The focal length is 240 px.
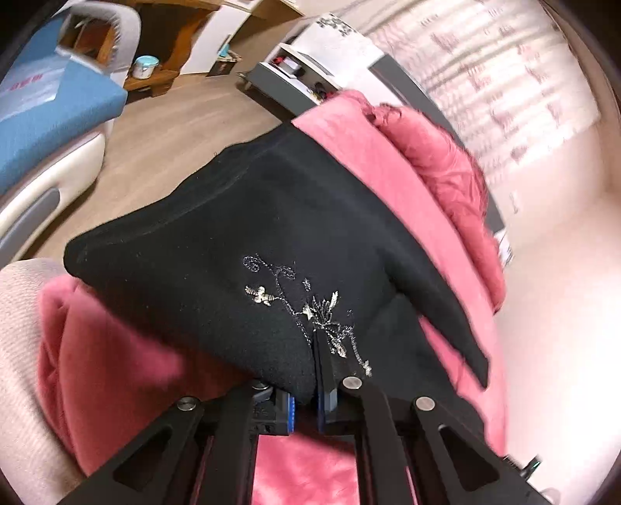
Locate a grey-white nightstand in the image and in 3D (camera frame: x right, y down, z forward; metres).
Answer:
(310,65), at (0.035, -1.388, 1.173)

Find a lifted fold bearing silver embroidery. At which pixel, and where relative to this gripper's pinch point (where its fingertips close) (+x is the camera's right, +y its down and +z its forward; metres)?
(310, 307), offset (0.004, -0.007, 0.048)

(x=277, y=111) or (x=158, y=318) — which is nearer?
(x=158, y=318)

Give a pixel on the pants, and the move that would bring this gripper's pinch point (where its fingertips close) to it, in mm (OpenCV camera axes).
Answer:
(252, 218), offset (-42, -76, 54)

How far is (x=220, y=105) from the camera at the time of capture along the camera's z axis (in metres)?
1.09

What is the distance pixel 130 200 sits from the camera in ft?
1.96

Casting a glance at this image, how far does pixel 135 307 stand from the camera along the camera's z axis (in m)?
0.09

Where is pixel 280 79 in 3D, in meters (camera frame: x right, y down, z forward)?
(-0.163, -1.240, 1.182)

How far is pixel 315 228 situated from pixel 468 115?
203.9 cm

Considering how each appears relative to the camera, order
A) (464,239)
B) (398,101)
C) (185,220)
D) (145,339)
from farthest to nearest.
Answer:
(398,101)
(464,239)
(185,220)
(145,339)

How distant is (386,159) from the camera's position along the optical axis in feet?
2.31

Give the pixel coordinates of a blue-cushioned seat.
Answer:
(51, 115)

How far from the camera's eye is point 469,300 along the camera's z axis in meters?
0.72

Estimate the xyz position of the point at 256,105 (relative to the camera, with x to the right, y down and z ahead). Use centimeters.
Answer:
(-33.8, -113.5, 133.2)

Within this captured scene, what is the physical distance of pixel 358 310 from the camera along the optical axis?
215 mm

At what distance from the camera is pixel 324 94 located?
133.8cm

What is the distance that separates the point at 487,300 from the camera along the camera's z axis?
4.060 feet

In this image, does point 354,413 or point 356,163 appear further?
point 356,163

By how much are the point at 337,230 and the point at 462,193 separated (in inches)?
49.03

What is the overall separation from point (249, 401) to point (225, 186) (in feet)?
0.56

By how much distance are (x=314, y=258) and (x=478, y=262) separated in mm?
1465
